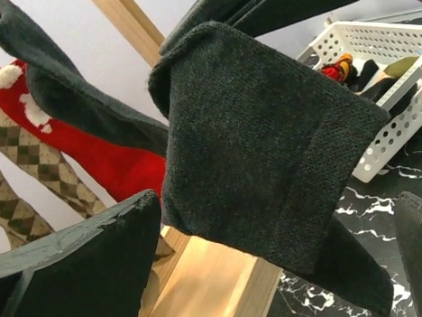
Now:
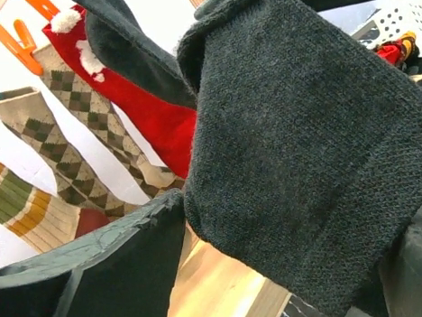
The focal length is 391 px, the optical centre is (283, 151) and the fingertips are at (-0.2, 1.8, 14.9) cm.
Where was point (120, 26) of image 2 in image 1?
[60, 75]
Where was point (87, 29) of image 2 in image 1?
[28, 82]
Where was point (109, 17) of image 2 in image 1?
[49, 68]
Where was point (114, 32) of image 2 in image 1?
[55, 81]
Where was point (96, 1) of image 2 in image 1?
[34, 54]
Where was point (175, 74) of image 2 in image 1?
[120, 116]
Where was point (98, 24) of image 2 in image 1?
[39, 76]
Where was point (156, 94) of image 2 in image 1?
[105, 138]
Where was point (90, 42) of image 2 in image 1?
[33, 95]
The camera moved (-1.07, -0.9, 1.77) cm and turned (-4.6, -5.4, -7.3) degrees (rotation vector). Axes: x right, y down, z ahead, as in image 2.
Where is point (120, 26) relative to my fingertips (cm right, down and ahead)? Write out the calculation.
In image 1: (60, 75)
Lens distortion: small
Corrected for the turn = (60, 75) rotated by (4.6, 5.4, 7.3) degrees = (115, 21)
Parallax in x = 115 - 120 = -5 px, too small to triangulate
Estimated depth ≈ 25.5 cm
Right of the camera = (x - centre x) × depth / focal length = (120 - 283) × 25.5 / 391 = -10.6 cm
Down from the camera = (y - centre y) × depth / focal length = (26 - 151) × 25.5 / 391 = -8.2 cm
Offset = (right, down, depth) - fingertips = (-10.6, -8.2, 25.5) - (-0.2, 1.8, 14.9) = (-10.4, -10.0, 10.6) cm
Would closing now pinch that exact spot? no
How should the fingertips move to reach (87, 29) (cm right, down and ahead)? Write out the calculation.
In image 1: (28, 82)
Lens distortion: small
Corrected for the turn = (28, 82) rotated by (4.6, 5.4, 7.3) degrees = (85, 25)
Parallax in y = 25 - 29 = -4 px, too small to triangulate
Estimated depth ≈ 29.4 cm
Right of the camera ≈ -14.9 cm
Down from the camera ≈ -9.2 cm
Offset = (right, down, depth) - fingertips = (-14.9, -9.2, 29.4) - (-0.2, 1.8, 14.9) = (-14.7, -11.0, 14.5) cm
Would closing now pinch that exact spot? no
